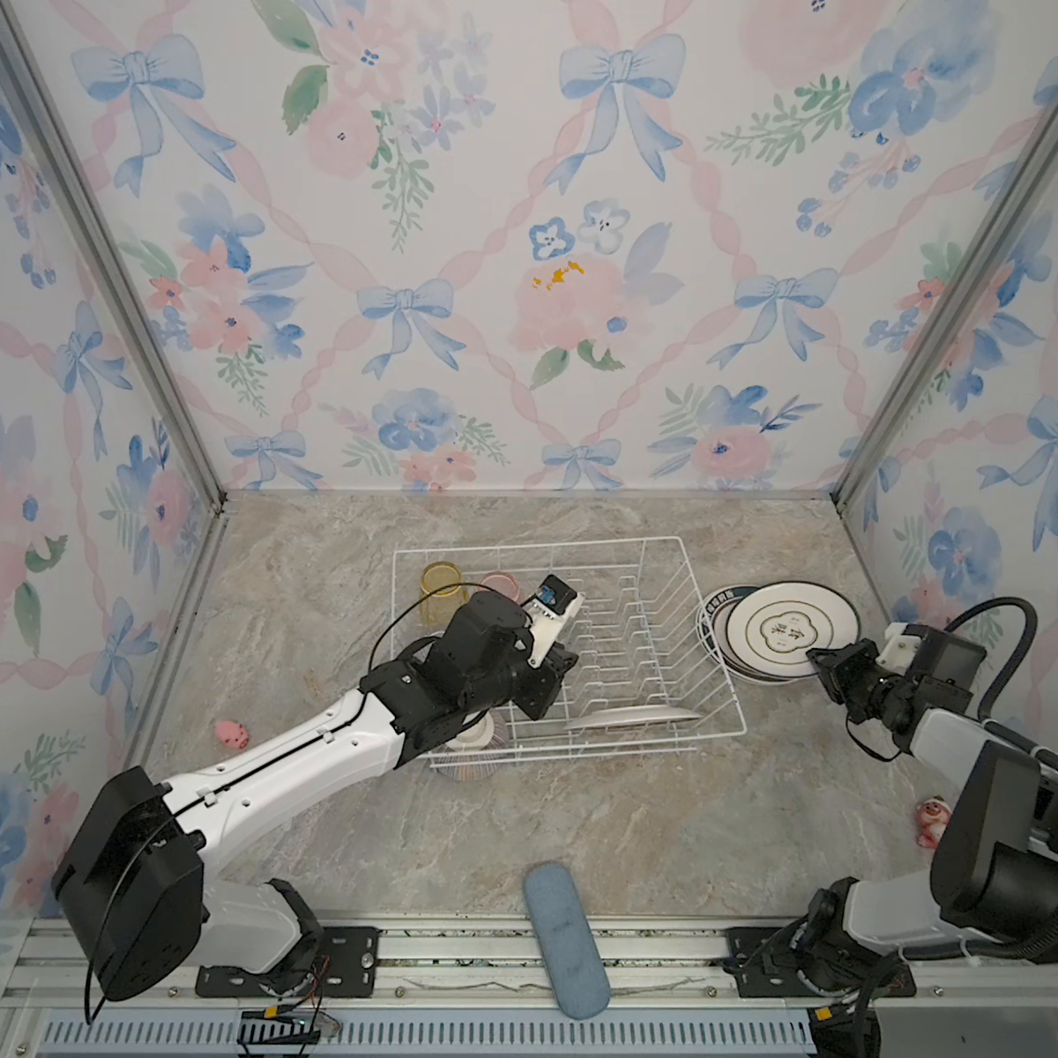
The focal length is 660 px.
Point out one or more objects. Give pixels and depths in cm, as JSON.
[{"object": "white plate in rack", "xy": [626, 713], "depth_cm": 82.1}, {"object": "blue oval sponge", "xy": [557, 914], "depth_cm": 76.3}, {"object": "white wire dish rack", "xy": [654, 667], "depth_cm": 98.0}, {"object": "pink translucent plastic cup", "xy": [499, 581], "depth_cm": 96.8}]
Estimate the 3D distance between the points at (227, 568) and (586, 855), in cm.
74.1
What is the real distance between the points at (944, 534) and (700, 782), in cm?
54.1
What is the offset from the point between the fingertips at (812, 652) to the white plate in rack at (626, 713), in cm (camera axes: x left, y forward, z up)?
28.4, -10.7, -6.1
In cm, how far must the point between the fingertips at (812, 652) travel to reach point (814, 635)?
2.9
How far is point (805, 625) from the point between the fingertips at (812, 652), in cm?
4.7
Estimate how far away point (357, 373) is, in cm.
107.1
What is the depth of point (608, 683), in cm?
98.4
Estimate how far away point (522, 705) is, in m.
0.710
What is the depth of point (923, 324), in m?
0.996
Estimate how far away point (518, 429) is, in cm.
115.7
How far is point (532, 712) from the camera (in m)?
0.702
